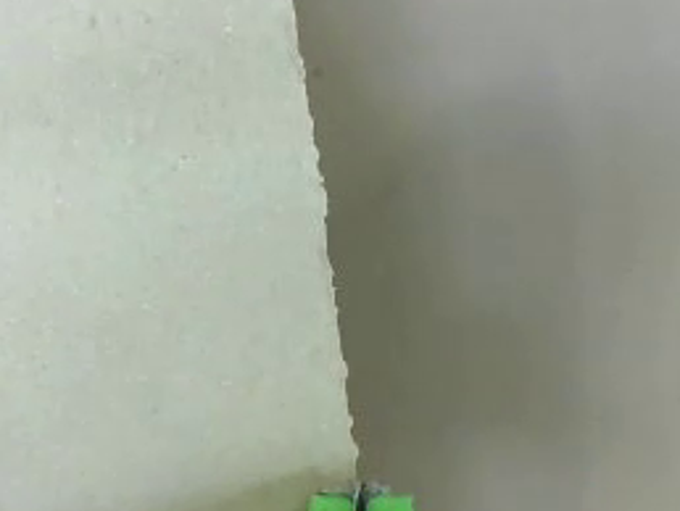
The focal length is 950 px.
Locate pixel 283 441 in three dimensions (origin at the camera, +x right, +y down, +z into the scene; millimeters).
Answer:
(-8, 28, 141)

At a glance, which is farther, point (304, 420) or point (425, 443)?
point (425, 443)

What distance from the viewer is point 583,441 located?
216mm

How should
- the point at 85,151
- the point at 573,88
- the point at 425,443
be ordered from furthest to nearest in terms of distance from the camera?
1. the point at 425,443
2. the point at 573,88
3. the point at 85,151

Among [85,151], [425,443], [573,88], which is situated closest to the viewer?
[85,151]

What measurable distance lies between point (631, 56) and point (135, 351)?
12.3cm

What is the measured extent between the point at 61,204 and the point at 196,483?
4.7 centimetres

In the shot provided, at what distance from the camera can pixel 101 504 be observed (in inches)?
5.46

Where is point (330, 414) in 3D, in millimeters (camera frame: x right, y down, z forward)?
(-1, 24, 141)

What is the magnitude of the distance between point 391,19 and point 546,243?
59 mm

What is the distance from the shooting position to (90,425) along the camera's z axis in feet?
0.443

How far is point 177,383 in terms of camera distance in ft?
0.445

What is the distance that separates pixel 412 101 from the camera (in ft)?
0.655

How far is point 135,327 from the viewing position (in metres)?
0.133

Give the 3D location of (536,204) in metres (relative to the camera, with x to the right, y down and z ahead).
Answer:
(0.042, -0.011, 0.203)

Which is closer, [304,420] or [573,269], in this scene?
[304,420]

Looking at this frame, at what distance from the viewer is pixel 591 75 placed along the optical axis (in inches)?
7.69

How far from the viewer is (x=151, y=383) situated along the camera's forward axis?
0.135 meters

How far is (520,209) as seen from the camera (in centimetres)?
20.4

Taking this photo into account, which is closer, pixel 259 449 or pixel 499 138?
pixel 259 449

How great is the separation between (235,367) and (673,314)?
11.5cm

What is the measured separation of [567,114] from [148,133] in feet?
0.339
